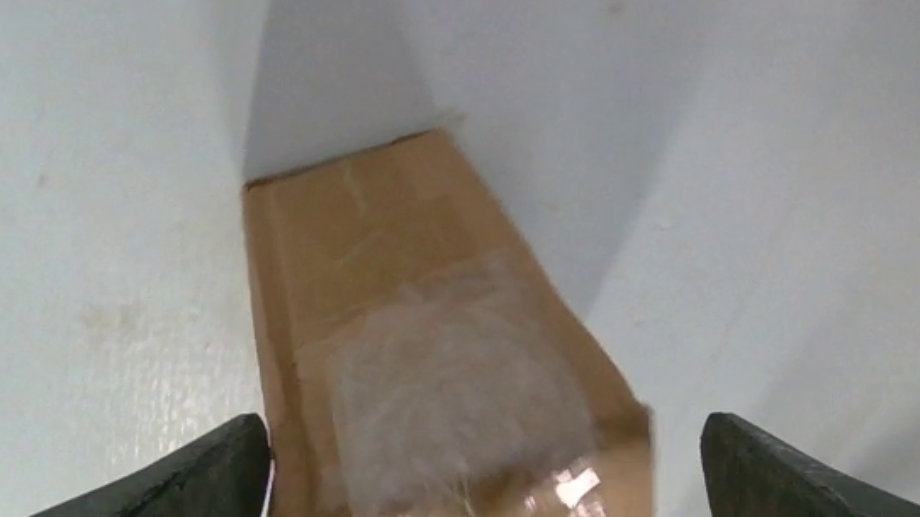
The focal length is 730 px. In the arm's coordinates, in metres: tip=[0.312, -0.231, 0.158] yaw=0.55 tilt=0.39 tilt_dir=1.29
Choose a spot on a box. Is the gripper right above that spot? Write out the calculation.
Box: pixel (459, 509)
Going straight down, the gripper lands at: (485, 427)
Gap right in the image ≈ -0.009 m
Gap up in the image ≈ -0.006 m
Image right, in the arm's axes = (cos(yaw), sin(yaw)) = (cos(0.55), sin(0.55)) = (0.853, 0.523)
Image up, in the arm's axes = (-sin(yaw), cos(yaw)) = (-0.523, 0.853)
Move = gap right * image right + gap up * image up = -0.009 * (0.853, 0.523) + (-0.006) * (-0.523, 0.853) = (-0.005, -0.010) m
Goal = tip + move = (0.312, -0.231) + (-0.005, -0.010) = (0.307, -0.241) m
Distance to move = sqrt((-0.005)^2 + (-0.010)^2) = 0.011 m
Lined up (within 0.02 m)? 0.011 < 0.02, so yes
